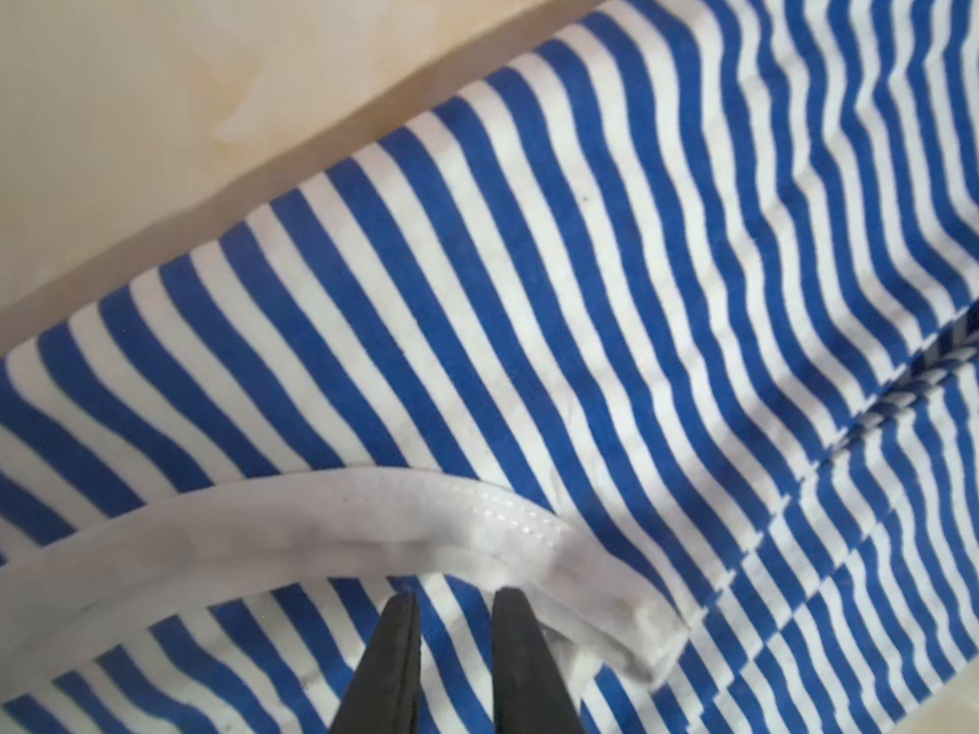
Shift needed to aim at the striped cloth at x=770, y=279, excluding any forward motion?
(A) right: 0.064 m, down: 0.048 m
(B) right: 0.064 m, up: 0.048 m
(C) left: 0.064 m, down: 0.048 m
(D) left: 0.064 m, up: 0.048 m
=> B
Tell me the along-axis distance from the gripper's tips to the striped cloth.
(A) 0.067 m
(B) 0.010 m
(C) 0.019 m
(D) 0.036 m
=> D
